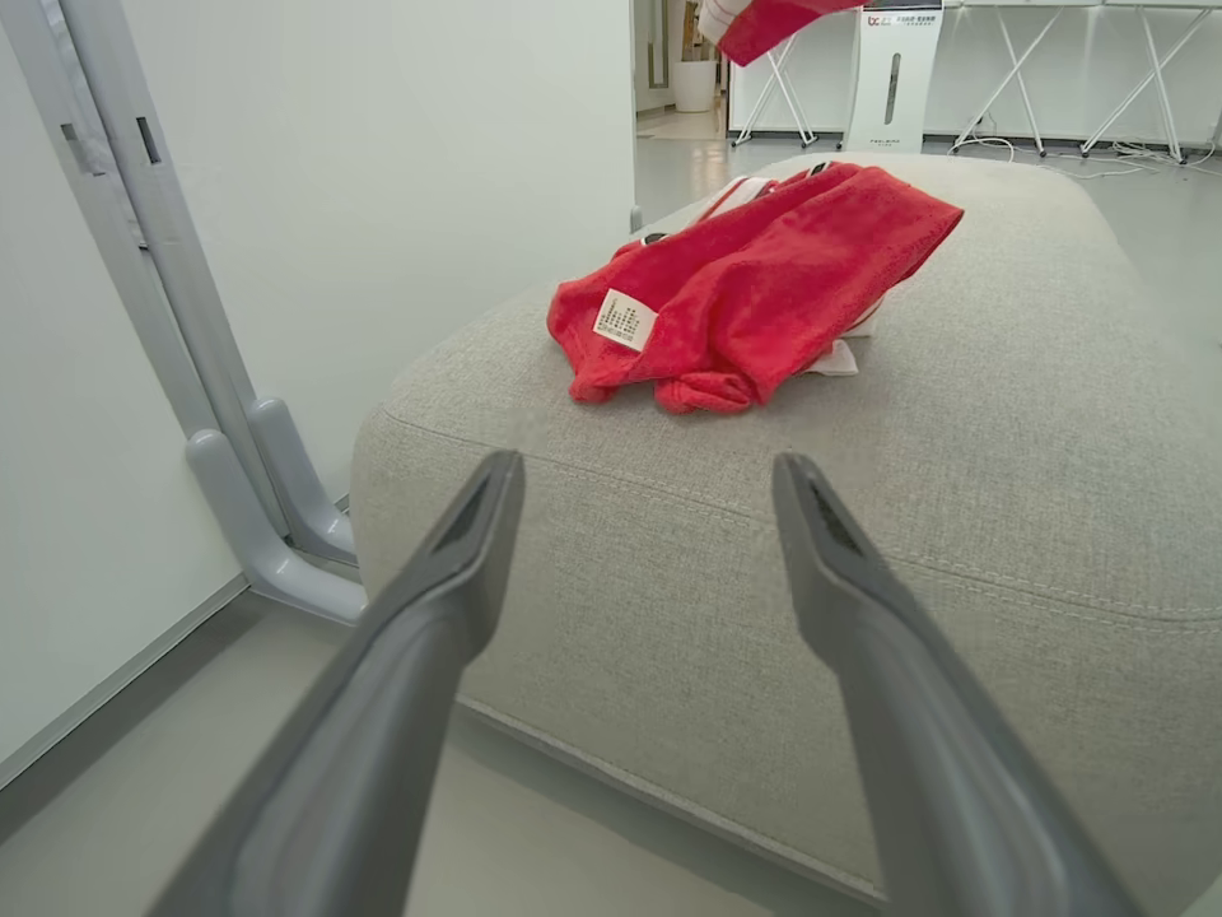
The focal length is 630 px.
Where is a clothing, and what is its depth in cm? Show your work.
Location: (716, 307)
Edges: (575, 372), (961, 215)
Span in the image = √((961 − 575)² + (372 − 215)²) = 417 px
Actual span ≈ 21.6 cm
Depth = focal length × actual span / span in the image = 630 × 21.6 / 417 = 32.6 cm
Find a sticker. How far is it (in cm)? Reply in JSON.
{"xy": [625, 320], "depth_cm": 33.8}
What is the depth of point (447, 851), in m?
0.475
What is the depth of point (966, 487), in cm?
29.1
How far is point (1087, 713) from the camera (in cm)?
25.2
